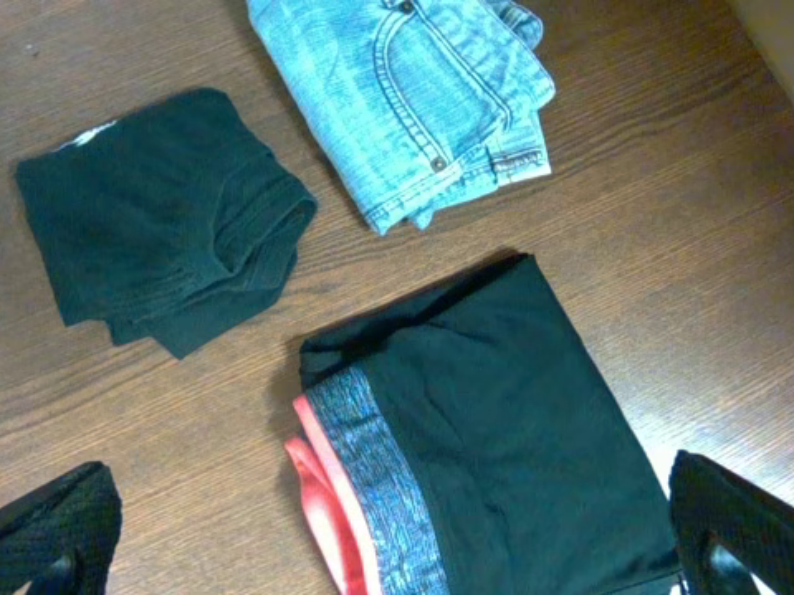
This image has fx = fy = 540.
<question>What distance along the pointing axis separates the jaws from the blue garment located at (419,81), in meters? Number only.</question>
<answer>0.306</answer>
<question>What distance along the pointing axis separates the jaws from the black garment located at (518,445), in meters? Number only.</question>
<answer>0.193</answer>
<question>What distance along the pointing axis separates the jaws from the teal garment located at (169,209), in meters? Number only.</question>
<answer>0.257</answer>
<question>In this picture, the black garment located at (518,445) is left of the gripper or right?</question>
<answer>right</answer>
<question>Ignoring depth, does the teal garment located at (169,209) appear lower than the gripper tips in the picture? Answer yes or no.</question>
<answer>No.</answer>
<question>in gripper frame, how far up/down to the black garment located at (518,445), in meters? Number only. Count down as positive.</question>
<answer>0.152</answer>
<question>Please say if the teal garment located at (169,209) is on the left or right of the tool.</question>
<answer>left</answer>
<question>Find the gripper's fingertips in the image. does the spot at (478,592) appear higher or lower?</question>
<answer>Lower.</answer>
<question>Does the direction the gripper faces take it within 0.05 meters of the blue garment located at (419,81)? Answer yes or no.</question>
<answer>No.</answer>
